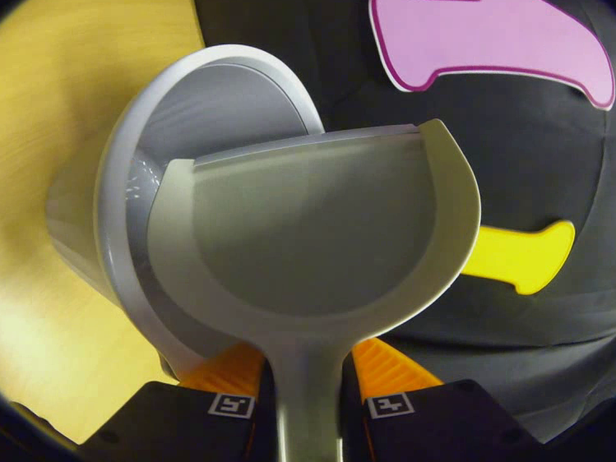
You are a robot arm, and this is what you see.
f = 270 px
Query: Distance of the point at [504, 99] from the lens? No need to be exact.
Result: Close to 0.20 m.
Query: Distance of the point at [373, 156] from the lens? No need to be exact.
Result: Close to 0.16 m.
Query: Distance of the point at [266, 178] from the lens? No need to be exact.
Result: Close to 0.16 m.
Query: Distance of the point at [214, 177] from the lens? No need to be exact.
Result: Close to 0.17 m.
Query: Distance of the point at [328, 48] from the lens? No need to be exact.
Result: Close to 0.24 m.
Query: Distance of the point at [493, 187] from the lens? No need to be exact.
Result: Close to 0.27 m.
